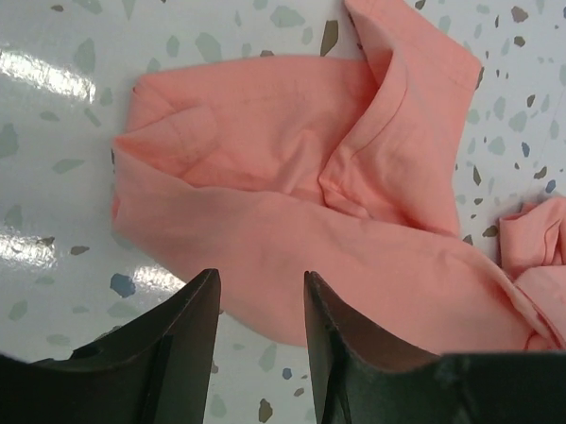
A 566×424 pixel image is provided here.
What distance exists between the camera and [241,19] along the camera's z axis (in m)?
0.21

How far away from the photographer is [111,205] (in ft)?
0.65

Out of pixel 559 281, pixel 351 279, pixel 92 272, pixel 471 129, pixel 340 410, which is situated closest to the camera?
pixel 340 410

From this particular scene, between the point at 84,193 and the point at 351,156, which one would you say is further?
the point at 351,156

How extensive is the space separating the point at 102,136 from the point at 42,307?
9.7 centimetres

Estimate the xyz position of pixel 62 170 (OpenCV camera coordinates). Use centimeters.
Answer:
(-11.4, -2.2, 18.9)

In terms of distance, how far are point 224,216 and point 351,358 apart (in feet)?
0.46

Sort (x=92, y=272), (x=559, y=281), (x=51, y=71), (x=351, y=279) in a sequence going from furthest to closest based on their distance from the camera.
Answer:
(x=559, y=281) → (x=351, y=279) → (x=92, y=272) → (x=51, y=71)

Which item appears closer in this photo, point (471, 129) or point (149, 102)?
point (149, 102)

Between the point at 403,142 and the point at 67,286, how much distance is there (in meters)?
0.21

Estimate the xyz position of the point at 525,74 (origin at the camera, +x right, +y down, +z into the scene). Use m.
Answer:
(0.210, -0.119, 0.318)

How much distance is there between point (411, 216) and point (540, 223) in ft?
0.59

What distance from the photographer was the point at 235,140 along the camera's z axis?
0.732 ft

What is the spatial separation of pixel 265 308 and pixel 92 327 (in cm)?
10.0

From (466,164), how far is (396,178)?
0.11m

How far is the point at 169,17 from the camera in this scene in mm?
198

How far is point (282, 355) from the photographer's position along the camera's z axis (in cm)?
26.1

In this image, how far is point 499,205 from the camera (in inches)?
12.99

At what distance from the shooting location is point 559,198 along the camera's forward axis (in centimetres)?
34.2

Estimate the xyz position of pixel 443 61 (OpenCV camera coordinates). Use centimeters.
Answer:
(12.1, -11.3, 27.8)

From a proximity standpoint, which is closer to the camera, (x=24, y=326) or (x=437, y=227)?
(x=24, y=326)

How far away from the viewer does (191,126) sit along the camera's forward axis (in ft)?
0.64

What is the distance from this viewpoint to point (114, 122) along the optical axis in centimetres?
19.5
